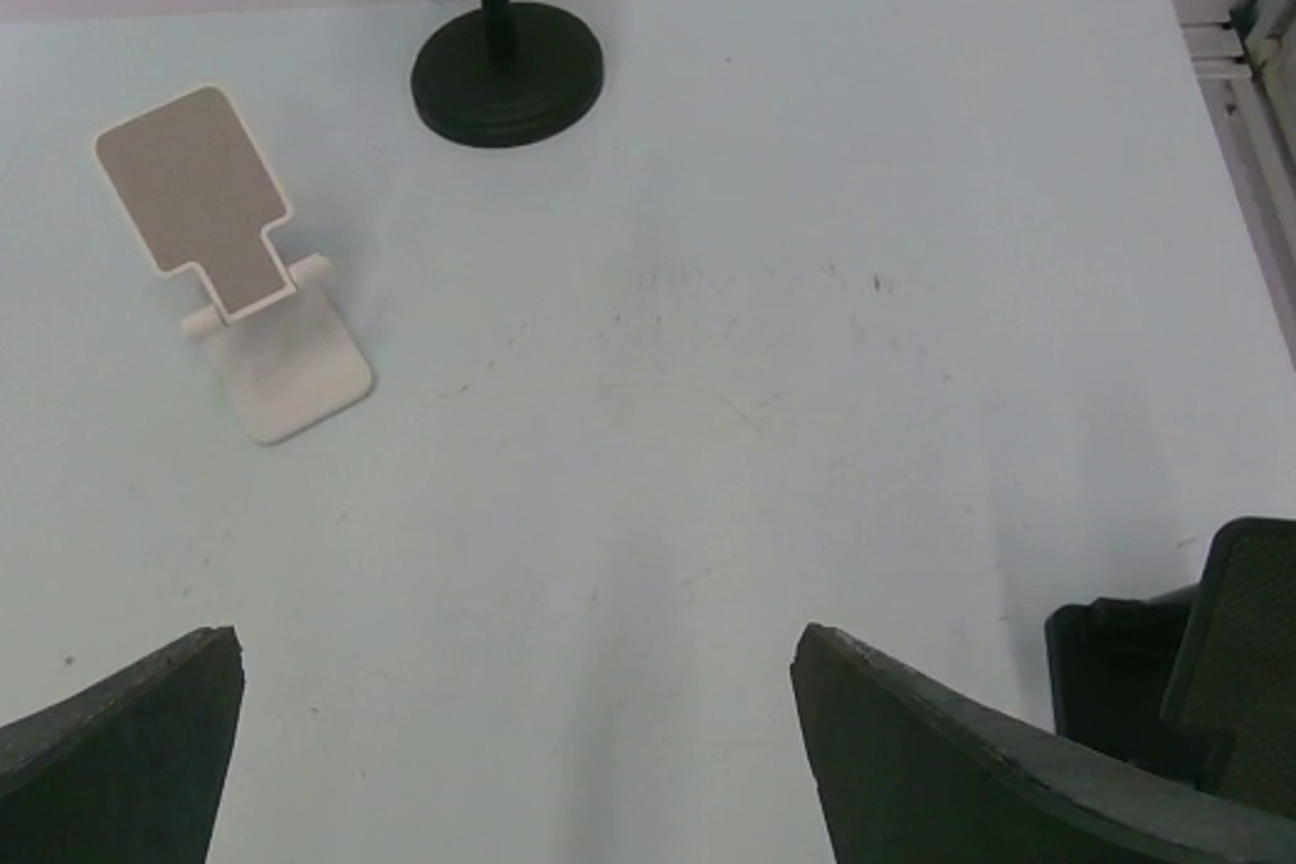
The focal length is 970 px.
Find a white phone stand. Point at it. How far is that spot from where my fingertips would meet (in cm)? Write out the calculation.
Where the fingertips would meet: at (514, 647), depth ≈ 14.9 cm
White phone stand: at (183, 166), depth ≈ 40.5 cm
Forward = object depth − fingertip depth = 40.5 − 14.9 = 25.6 cm
Right of the fingertips ≈ -14.1 cm
Down from the fingertips ≈ -17.4 cm
Straight-line distance = √(forward² + right² + down²) = √(25.6² + (-14.1)² + (-17.4)²) = 34.0 cm
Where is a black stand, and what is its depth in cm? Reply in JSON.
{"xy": [507, 75], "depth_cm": 54.3}
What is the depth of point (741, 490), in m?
0.416
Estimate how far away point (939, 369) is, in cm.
43.3
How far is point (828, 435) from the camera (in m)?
0.424
